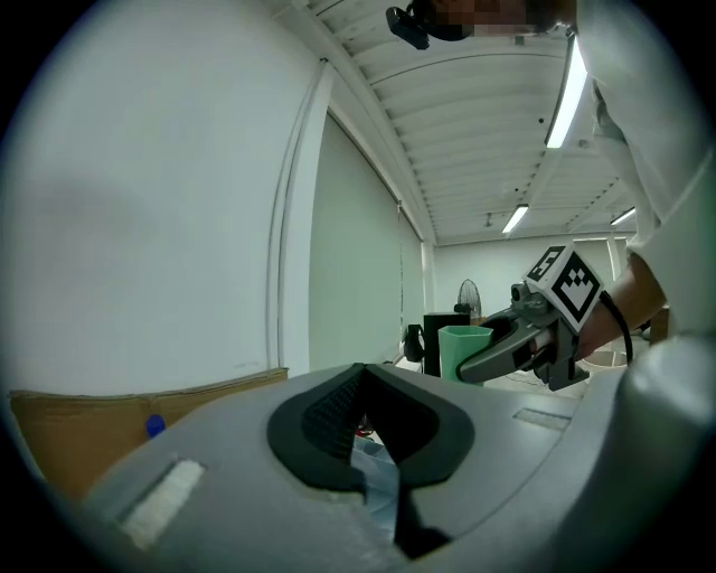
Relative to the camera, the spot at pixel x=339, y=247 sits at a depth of 1.067 meters.
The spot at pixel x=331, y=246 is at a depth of 0.994 meters.
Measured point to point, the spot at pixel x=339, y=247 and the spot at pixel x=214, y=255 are 0.811 meters apart.
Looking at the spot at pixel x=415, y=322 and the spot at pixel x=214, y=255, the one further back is the spot at pixel x=415, y=322.
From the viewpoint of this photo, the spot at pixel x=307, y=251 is 0.504 meters away.
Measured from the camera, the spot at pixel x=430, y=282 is 3.781 meters away.
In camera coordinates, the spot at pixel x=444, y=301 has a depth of 4.102 meters.
